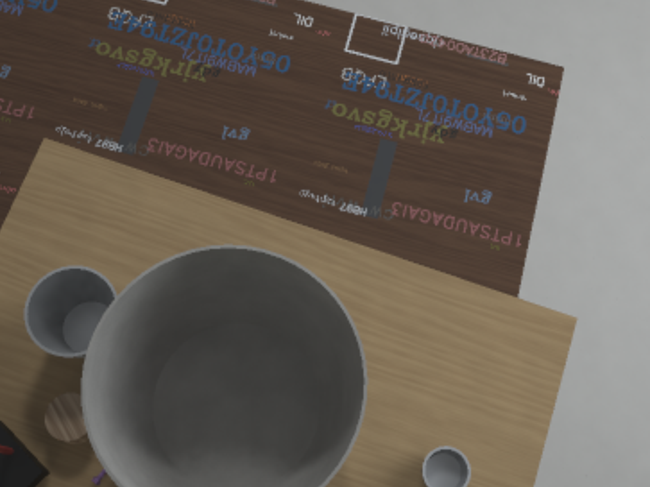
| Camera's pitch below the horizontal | 73° |
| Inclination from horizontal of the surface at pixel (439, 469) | 1° |
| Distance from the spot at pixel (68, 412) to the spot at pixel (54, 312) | 0.103 m |
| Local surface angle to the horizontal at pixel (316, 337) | 73° |
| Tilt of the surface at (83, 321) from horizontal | 0° |
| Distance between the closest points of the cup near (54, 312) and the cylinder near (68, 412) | 0.034 m |
